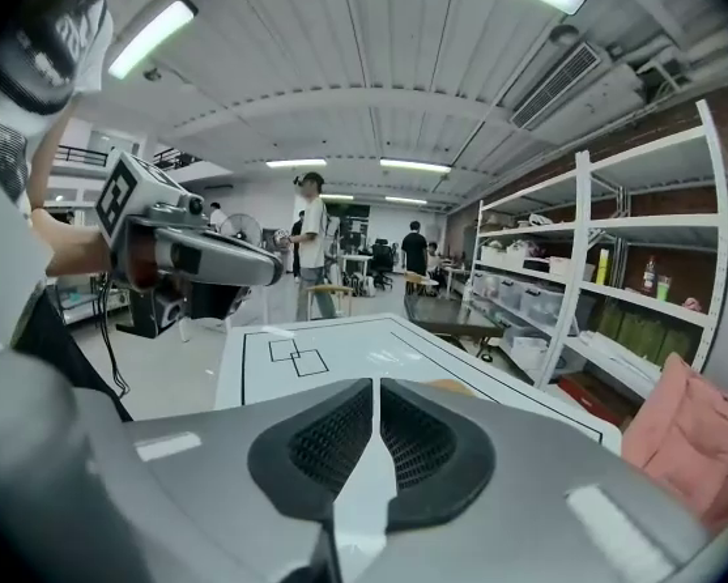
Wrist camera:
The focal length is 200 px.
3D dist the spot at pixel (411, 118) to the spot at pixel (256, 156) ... 357.8 cm.
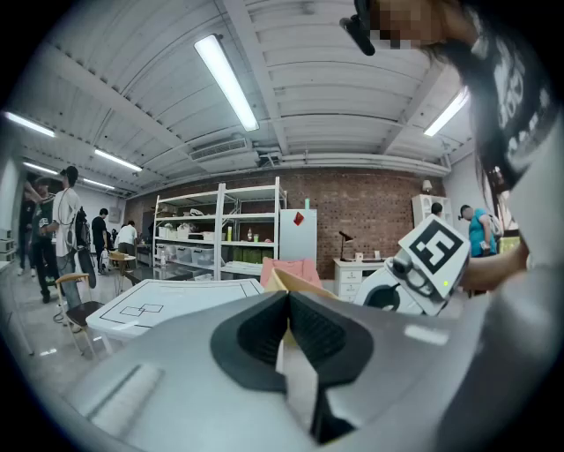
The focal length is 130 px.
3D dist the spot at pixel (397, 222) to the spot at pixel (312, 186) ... 195.1 cm.
